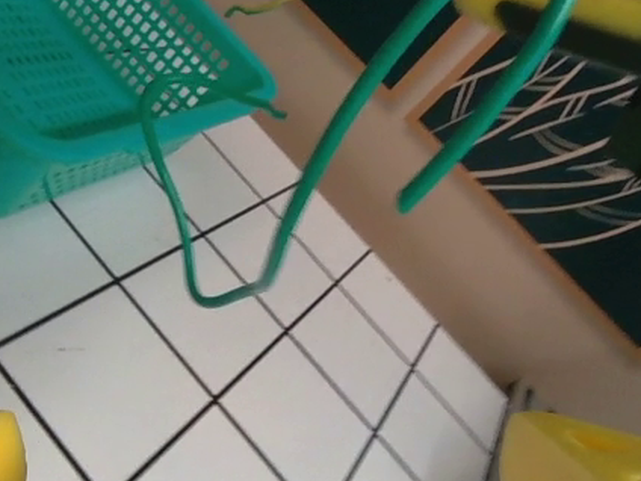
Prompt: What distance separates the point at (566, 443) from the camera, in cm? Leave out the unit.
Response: 8.3

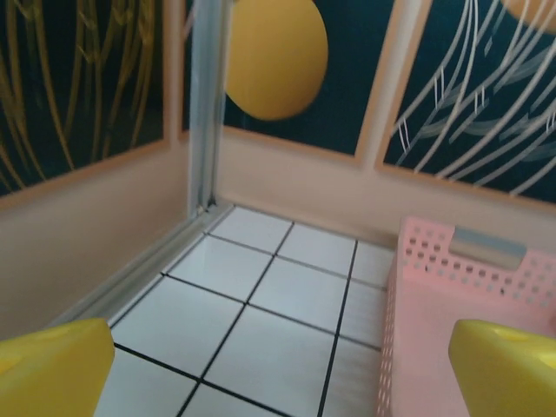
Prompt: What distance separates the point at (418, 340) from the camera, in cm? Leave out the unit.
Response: 34.9

